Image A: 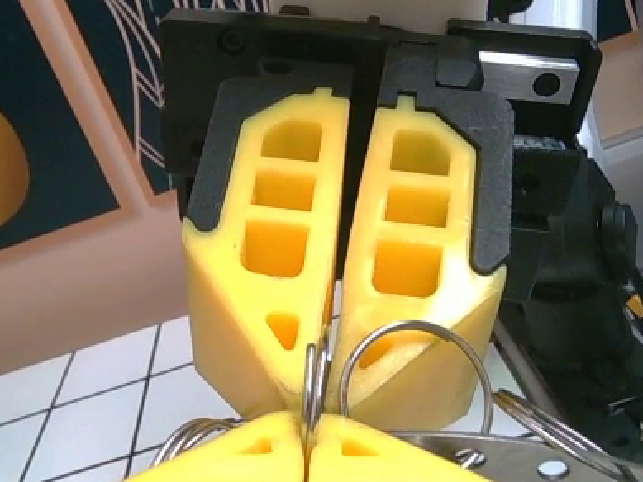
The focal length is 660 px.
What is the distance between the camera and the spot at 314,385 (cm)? 9.4cm
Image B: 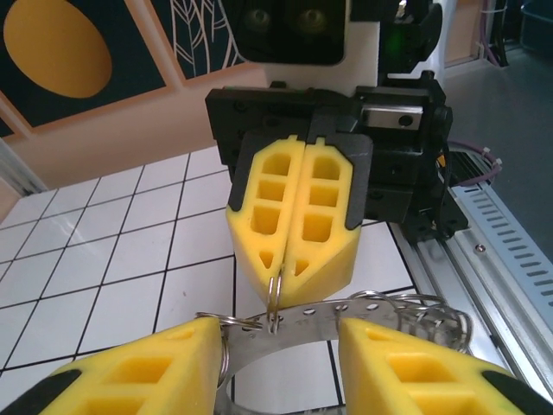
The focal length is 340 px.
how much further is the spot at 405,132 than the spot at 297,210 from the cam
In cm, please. 3.1cm
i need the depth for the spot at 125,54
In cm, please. 63.0cm
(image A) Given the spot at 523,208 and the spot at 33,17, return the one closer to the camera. The spot at 523,208
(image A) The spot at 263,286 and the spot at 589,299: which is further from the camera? The spot at 589,299
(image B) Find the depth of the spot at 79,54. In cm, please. 62.4cm
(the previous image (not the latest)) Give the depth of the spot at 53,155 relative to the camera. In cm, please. 69.3cm
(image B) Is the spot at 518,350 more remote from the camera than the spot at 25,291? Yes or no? No
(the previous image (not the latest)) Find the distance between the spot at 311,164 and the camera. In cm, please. 11.5cm
